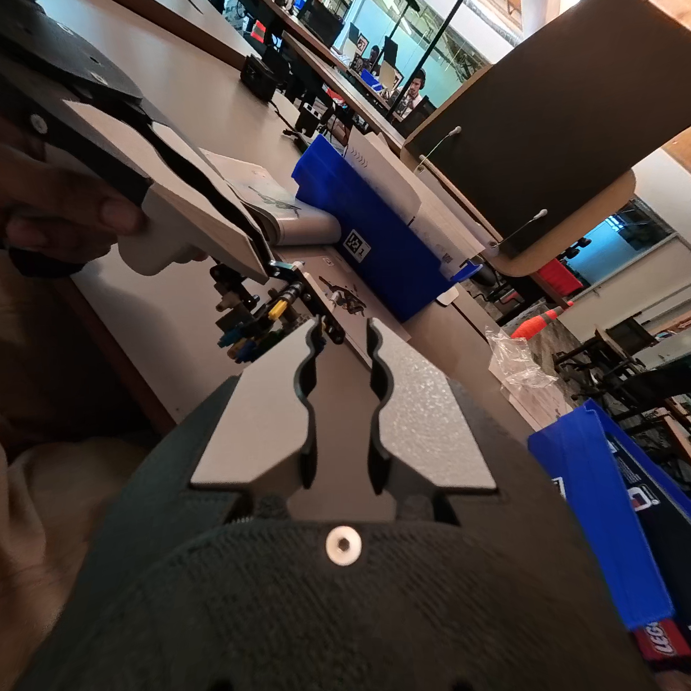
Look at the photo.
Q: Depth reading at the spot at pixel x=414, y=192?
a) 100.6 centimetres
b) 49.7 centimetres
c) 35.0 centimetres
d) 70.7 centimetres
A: c
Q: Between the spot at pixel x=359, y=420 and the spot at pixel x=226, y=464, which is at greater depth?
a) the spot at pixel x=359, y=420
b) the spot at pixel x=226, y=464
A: a
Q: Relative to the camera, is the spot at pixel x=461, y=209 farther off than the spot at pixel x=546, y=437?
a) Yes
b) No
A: a
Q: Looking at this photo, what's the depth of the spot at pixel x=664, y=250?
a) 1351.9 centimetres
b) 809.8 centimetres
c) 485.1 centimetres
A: c
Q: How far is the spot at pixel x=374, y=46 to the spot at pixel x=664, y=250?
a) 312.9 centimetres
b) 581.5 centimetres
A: b
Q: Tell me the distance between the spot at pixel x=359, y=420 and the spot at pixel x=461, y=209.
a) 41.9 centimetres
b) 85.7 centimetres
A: a
